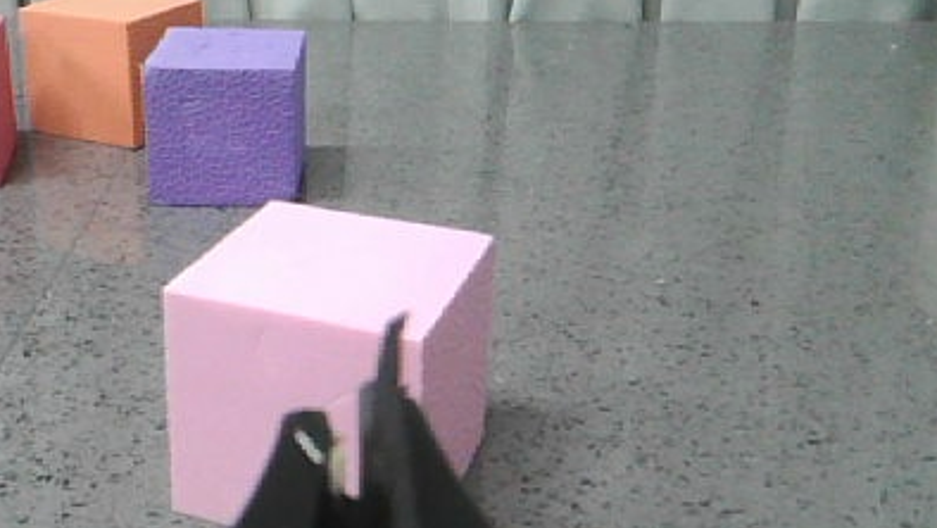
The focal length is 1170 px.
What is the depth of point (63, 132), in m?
0.55
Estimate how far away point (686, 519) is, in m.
0.28
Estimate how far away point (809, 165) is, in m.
0.51
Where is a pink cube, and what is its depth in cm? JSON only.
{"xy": [279, 315], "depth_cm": 25.2}
